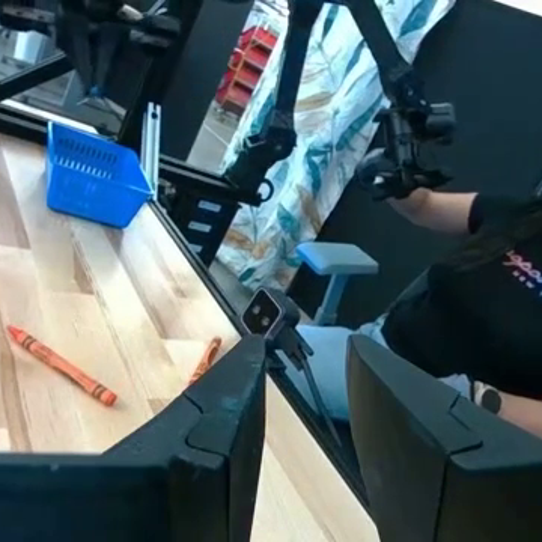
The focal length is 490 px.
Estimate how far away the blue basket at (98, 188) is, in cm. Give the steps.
Real size ≈ 10.9 cm
Opposite edges: (47, 164), (150, 192)
Apparent size = √((150 - 47)² + (192 - 164)²) = 107 px
Depth = focal length × real size / apparent size = 490 × 10.9 / 107 = 49.9 cm
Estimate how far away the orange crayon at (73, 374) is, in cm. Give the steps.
Real size ≈ 9.4 cm
Opposite edges: (7, 329), (113, 401)
Apparent size = √((113 - 7)² + (401 - 329)²) = 128 px
Depth = focal length × real size / apparent size = 490 × 9.4 / 128 = 36.0 cm
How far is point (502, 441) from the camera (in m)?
0.060
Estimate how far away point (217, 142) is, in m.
3.235
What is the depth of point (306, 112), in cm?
239.8
